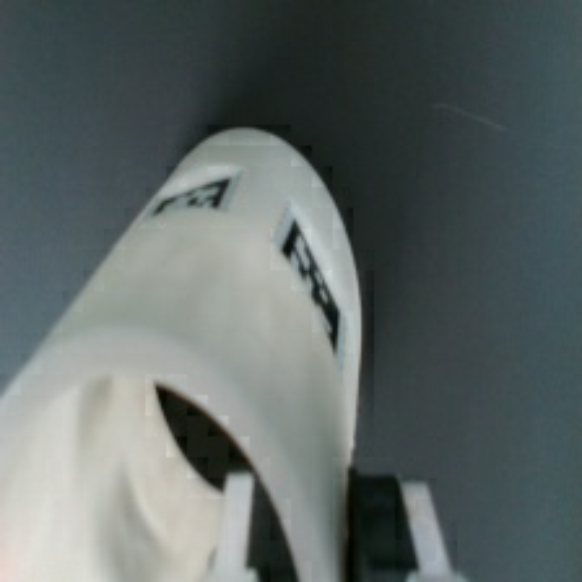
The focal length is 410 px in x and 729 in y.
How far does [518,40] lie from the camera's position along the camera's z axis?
0.14 m

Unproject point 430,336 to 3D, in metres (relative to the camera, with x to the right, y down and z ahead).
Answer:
(0.052, 0.011, 0.158)

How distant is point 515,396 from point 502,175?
48 mm

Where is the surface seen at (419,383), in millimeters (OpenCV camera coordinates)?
(49, 21, 161)

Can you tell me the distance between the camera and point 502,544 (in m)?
0.17

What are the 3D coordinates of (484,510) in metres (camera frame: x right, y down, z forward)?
(0.076, 0.051, 0.165)

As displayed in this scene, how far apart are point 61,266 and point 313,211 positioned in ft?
0.38

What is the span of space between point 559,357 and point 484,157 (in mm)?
53

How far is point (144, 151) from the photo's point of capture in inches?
6.19

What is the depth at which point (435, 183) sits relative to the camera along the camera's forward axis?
0.15m

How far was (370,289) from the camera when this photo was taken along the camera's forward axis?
15.8 centimetres

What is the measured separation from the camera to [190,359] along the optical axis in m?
0.06

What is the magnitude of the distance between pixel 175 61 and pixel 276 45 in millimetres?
38

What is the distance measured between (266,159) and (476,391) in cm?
10.3

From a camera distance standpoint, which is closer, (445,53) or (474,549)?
(445,53)

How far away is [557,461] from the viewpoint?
16.1 cm

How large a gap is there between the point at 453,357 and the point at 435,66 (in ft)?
0.20

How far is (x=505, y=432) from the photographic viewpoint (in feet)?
0.53

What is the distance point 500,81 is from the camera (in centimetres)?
14.6
